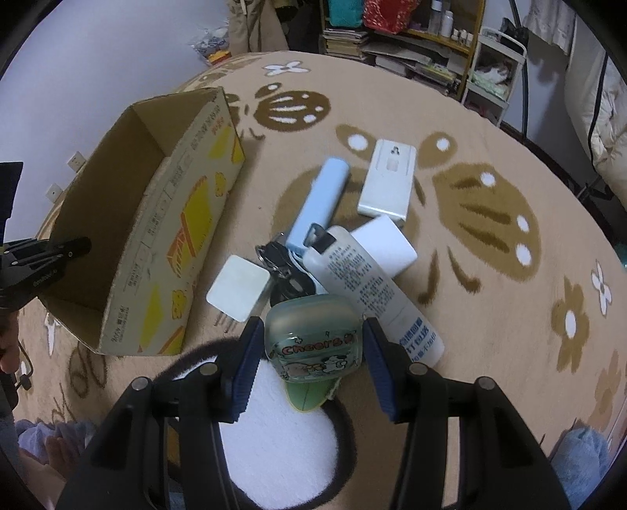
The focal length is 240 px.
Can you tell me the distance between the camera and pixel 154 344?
16.2 centimetres

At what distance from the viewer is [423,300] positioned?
198 millimetres

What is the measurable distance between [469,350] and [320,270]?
6.13 inches

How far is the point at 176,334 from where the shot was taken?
0.637 ft

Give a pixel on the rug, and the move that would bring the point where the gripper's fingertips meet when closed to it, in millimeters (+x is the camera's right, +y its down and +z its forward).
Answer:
(490, 314), offset (170, 15, 54)

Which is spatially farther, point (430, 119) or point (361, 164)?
point (430, 119)

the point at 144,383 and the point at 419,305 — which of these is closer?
the point at 144,383

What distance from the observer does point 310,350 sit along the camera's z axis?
0.360ft

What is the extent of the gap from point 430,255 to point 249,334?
0.603ft

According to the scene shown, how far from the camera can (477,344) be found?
0.17 m

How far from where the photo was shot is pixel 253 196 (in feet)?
0.83

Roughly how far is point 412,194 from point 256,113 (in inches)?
9.84

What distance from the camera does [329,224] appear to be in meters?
0.24

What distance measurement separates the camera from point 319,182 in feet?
0.75

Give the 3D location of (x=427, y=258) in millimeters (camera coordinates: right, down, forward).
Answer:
(110, -2, 212)

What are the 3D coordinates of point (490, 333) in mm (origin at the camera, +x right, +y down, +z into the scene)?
(169, 68, 176)

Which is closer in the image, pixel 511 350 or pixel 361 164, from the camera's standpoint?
pixel 511 350

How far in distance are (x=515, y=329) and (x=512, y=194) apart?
0.573 feet

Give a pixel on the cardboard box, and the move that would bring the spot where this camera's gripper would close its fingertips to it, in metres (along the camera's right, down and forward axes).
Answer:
(129,220), offset (-0.241, -0.090, 0.120)
